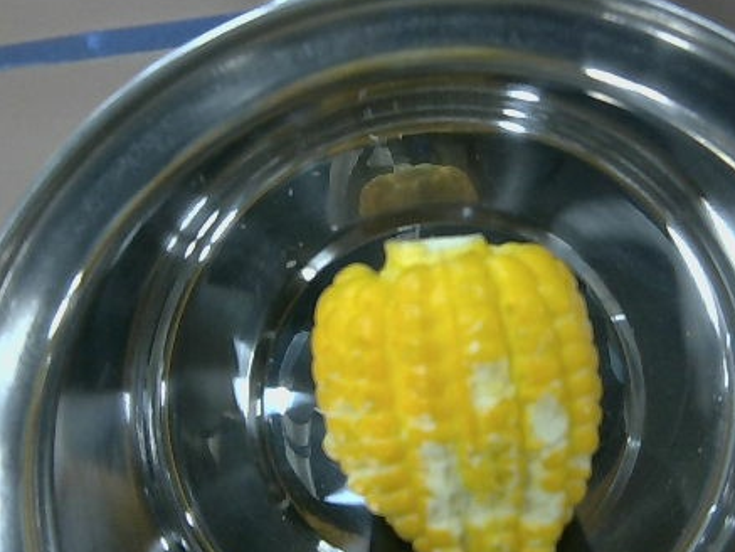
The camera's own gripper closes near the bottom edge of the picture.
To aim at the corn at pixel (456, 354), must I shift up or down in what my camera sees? Up
